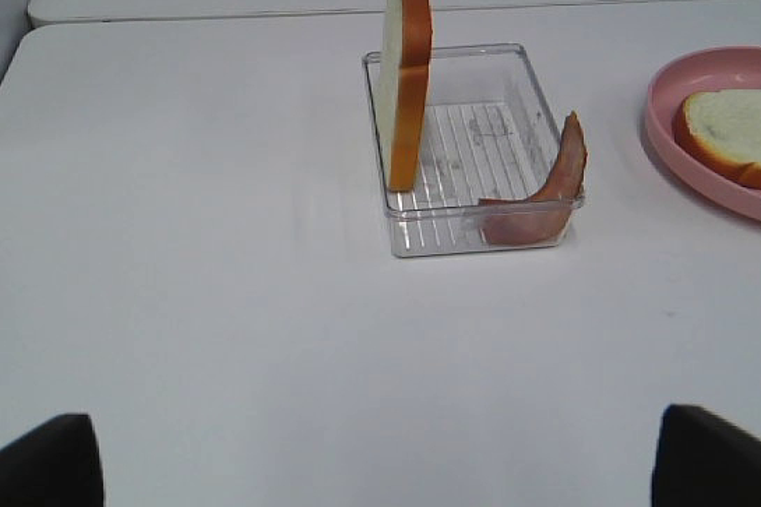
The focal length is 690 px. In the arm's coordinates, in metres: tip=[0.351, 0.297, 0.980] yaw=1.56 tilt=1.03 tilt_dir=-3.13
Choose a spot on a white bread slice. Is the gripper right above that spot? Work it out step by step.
White bread slice: pixel (400, 101)
Where the gripper would land: below the picture
Gap right in the picture ~ 0.014 m
Gap up in the picture ~ 0.333 m
Picture right, in the arm's axes = (cos(yaw), sin(yaw)) = (cos(1.56), sin(1.56)) = (0.011, 1.000)
Picture up, in the arm's axes = (-sin(yaw), cos(yaw)) = (-1.000, 0.011)
Move = gap right * picture right + gap up * picture up = 0.014 * (0.011, 1.000) + 0.333 * (-1.000, 0.011) = (-0.333, 0.018) m
Target = tip + move = (0.351, 0.297) + (-0.333, 0.018) = (0.018, 0.315) m
Distance to move = sqrt((-0.333)**2 + 0.018**2) = 0.333 m
Lined up (within 0.02 m)? 0.333 >= 0.02, so no
